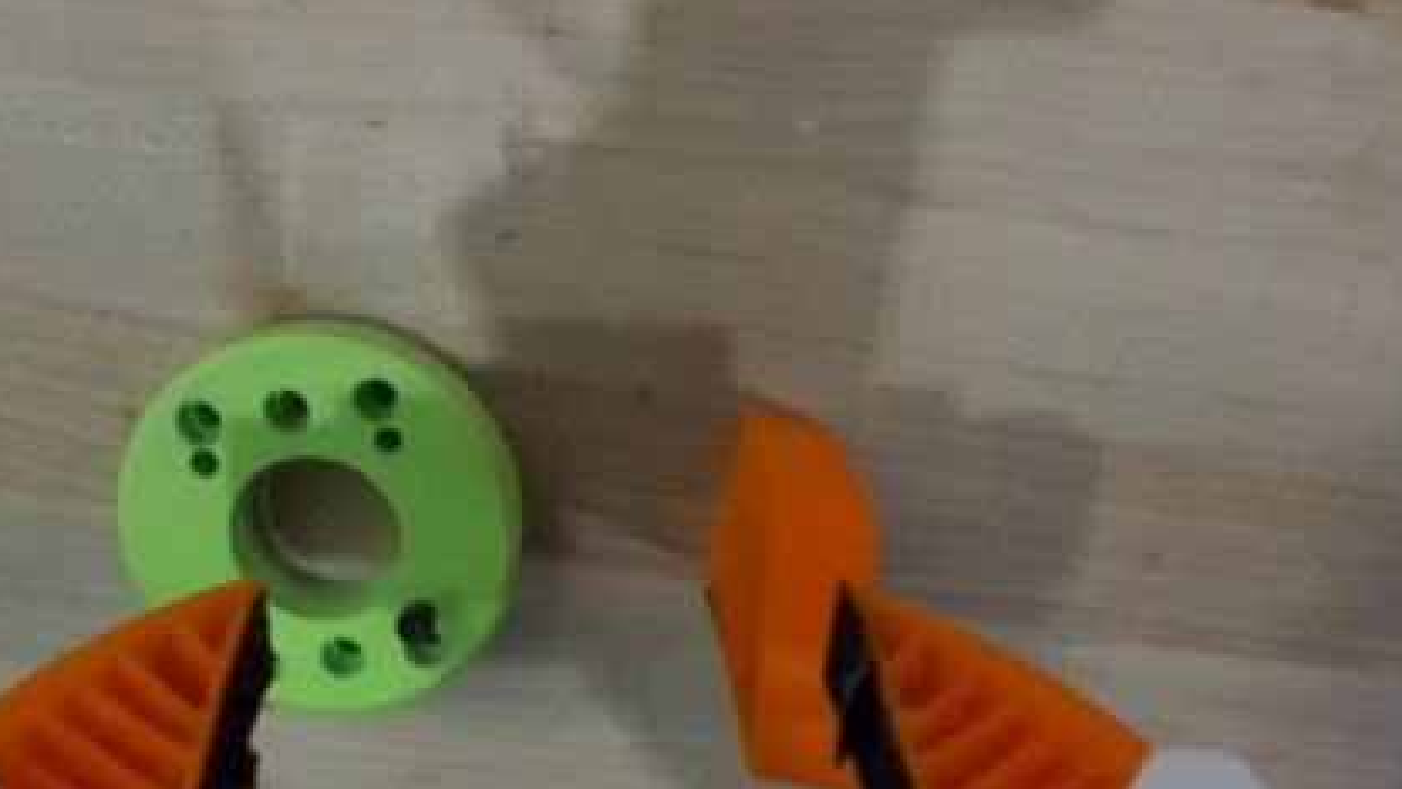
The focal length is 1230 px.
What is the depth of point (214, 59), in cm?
25.5
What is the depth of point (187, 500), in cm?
27.3
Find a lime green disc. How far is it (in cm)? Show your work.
Location: (315, 389)
Edges: (170, 383), (490, 636)
Apparent size = sqrt((490 - 170)**2 + (636 - 383)**2) = 408 px
Physical size ~ 8.9 cm
Distance = focal length * physical size / apparent size = 1230 * 8.9 / 408 = 26.8 cm
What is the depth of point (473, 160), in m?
0.262
